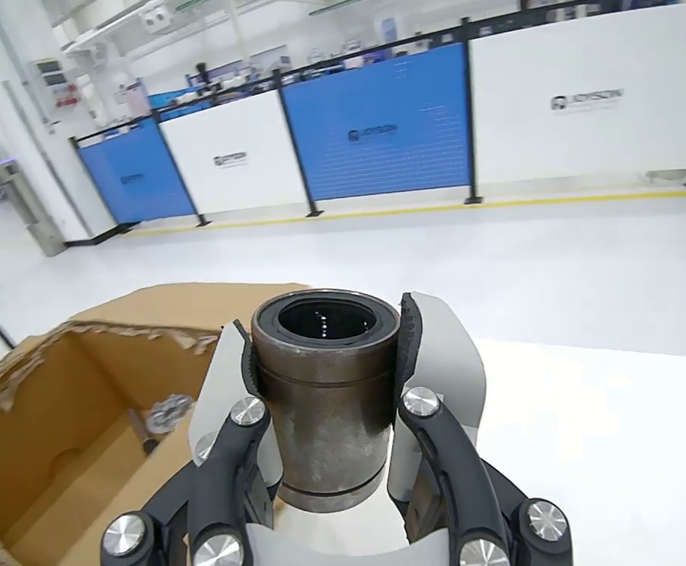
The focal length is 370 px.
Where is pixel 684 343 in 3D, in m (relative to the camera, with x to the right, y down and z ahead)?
(1.227, 0.215, 1.184)

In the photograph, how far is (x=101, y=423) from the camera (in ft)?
1.623

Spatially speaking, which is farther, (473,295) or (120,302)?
(473,295)

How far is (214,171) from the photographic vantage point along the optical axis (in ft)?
12.068

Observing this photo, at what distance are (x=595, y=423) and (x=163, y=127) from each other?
163.27 inches

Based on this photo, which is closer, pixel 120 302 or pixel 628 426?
pixel 628 426

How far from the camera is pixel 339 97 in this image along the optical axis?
291.3 centimetres

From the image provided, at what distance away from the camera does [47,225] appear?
168.96 inches

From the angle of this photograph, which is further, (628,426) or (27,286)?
(27,286)

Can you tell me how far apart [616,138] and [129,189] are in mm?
4498

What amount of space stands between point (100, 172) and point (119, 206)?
39.1 centimetres

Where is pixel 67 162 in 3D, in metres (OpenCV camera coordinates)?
(-2.966, -1.270, 4.112)

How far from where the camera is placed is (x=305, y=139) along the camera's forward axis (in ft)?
10.454

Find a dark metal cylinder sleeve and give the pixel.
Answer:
(324, 404)

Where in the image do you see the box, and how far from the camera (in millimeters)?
(52,395), 449 millimeters

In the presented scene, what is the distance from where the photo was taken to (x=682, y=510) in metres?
0.262

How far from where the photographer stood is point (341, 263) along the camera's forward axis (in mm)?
2398

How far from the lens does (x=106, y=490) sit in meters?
0.429

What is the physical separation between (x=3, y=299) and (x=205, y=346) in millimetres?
4064
